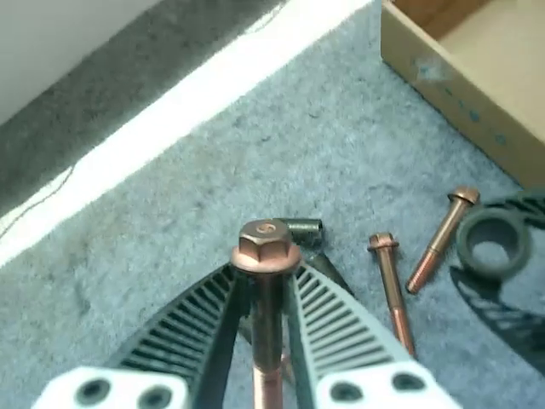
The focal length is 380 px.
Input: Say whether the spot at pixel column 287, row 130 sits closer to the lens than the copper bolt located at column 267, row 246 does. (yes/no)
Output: no
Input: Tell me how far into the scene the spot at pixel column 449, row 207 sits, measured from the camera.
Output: 25.4 cm
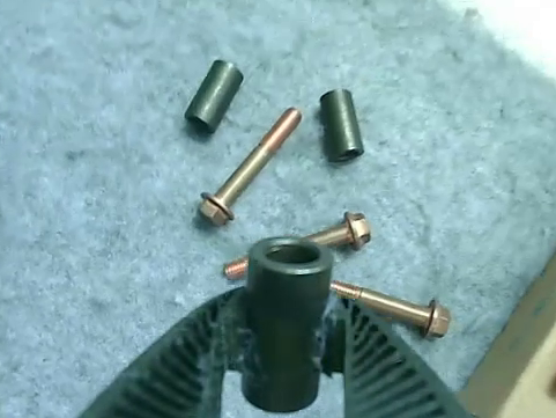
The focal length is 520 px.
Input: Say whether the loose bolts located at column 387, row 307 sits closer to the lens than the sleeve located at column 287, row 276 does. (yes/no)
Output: no
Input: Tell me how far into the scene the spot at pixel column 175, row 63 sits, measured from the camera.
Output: 28.8 cm
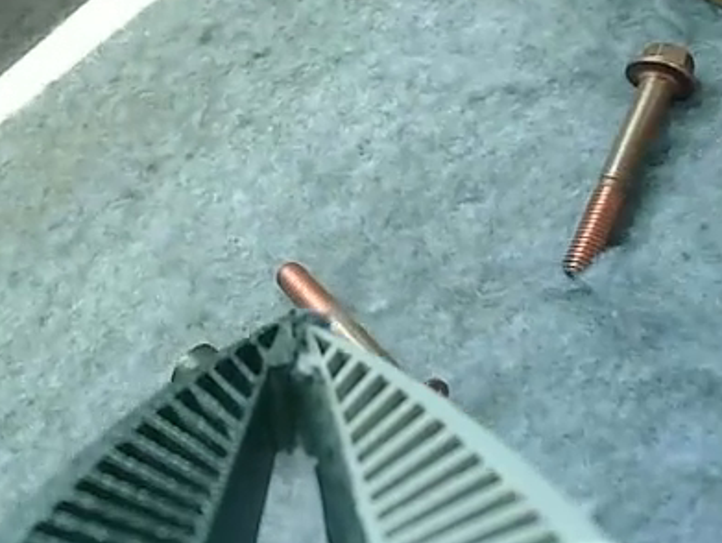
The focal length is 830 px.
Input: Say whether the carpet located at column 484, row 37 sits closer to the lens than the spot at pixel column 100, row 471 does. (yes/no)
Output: no
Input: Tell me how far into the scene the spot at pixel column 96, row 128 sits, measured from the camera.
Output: 33.5 cm
